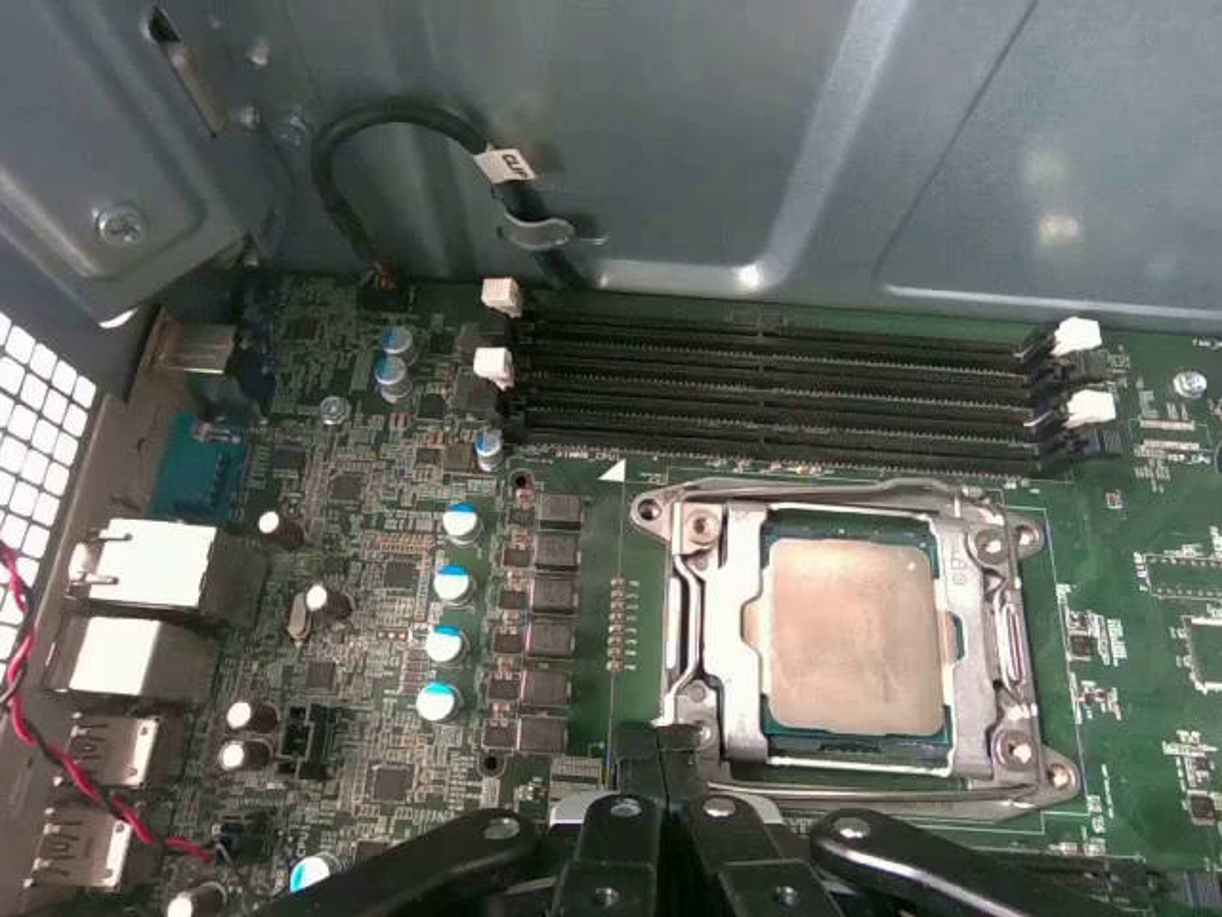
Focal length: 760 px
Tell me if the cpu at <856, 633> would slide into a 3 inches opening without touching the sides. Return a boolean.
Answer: True
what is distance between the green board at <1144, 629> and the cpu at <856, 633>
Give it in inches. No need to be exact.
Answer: 3 inches
